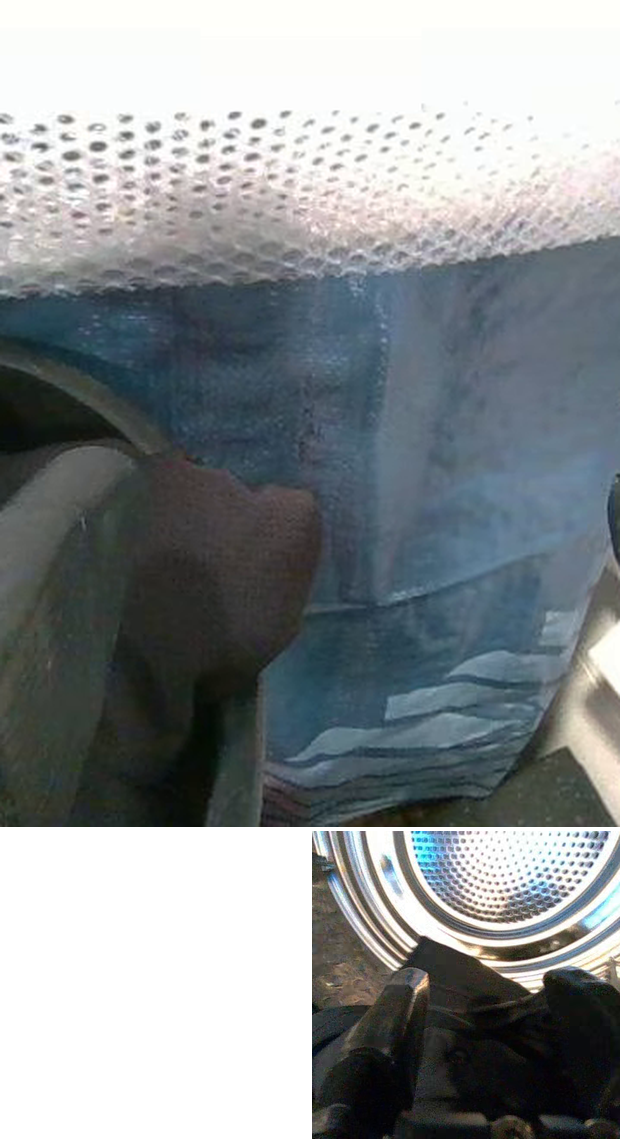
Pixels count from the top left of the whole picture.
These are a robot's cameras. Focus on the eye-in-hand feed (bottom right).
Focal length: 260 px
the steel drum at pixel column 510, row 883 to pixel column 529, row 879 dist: 3.1 cm
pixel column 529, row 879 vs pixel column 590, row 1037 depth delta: 37.1 cm
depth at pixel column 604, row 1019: 6.9 cm
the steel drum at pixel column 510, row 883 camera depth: 45.8 cm
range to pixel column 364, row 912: 44.8 cm
